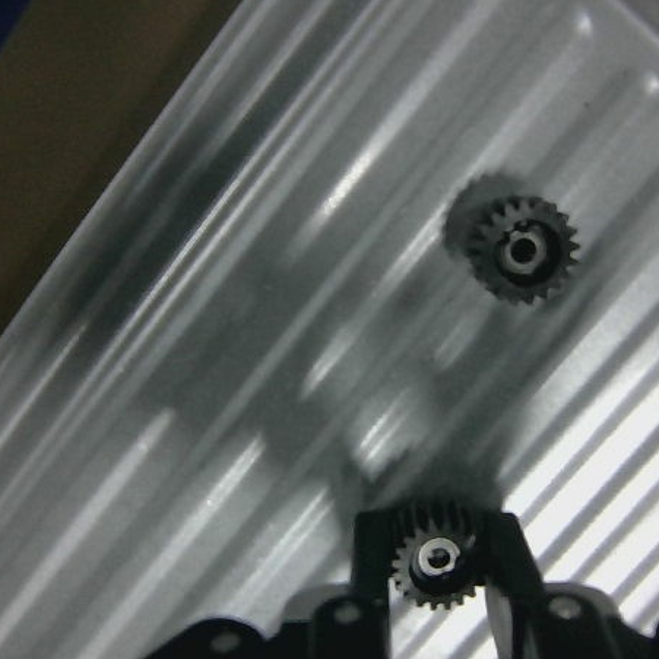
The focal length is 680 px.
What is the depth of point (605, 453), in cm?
15.2
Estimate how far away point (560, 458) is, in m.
0.15
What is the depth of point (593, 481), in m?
0.15
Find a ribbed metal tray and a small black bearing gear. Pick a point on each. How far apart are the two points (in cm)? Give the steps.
Ribbed metal tray: at (257, 354), depth: about 14.4 cm
Small black bearing gear: at (436, 567), depth: about 14.4 cm
Gap in the image plane: about 5.9 cm
Depth gap = 14.4 - 14.4 = 0.0 cm
Straight-line distance = sqrt(gap in the image plane^2 + depth gap^2) = sqrt(5.9^2 + 0.0^2) = 5.9 cm
